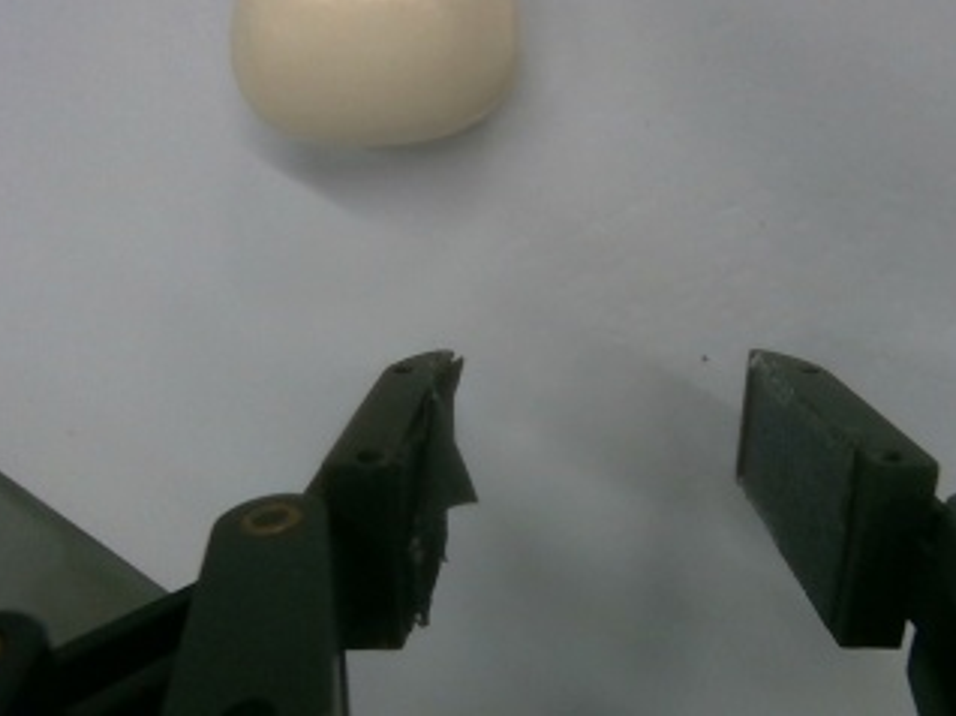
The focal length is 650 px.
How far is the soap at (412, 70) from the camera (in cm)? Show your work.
True size ~ 4.8 cm
Endpoints: (235, 70), (515, 70)
Size in the image = 515 - 235 = 280 px
Depth = focal length * true size / size in the image = 650 * 4.8 / 280 = 11.1 cm
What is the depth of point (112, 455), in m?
0.138
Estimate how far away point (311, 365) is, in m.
0.135
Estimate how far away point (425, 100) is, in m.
0.111
